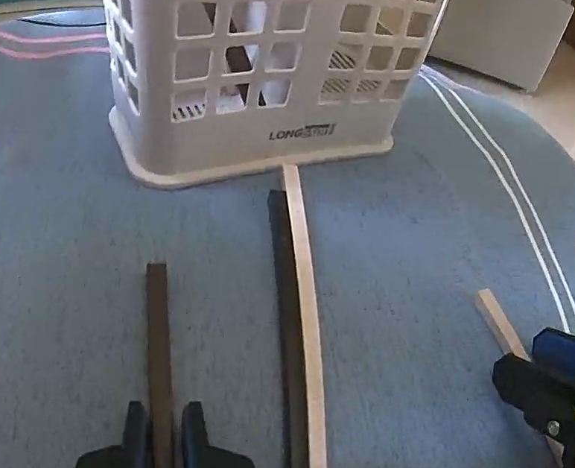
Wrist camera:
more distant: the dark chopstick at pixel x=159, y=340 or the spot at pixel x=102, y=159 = The spot at pixel x=102, y=159
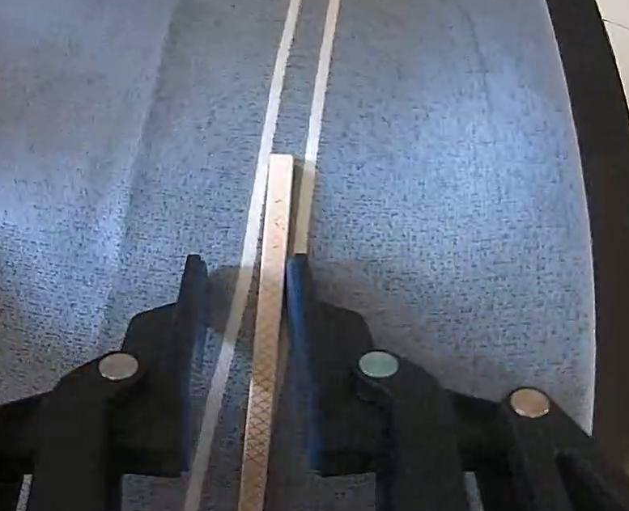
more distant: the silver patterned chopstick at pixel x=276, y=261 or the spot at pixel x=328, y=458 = The silver patterned chopstick at pixel x=276, y=261
